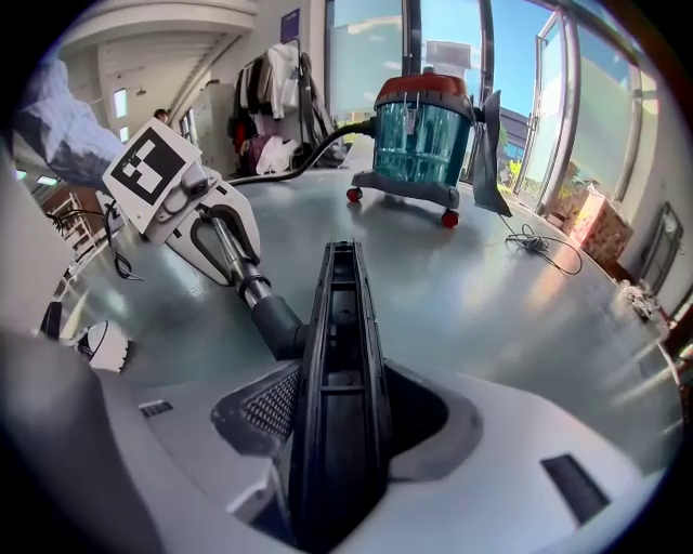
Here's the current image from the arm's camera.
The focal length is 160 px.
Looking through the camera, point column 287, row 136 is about 149 cm away.
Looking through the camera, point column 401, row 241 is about 36 cm away.
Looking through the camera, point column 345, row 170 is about 130 cm away.
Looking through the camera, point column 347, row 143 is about 178 cm away.
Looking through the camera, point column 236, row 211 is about 17 cm away.
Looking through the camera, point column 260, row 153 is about 129 cm away.
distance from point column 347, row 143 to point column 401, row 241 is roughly 220 cm
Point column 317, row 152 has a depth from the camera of 65 cm.
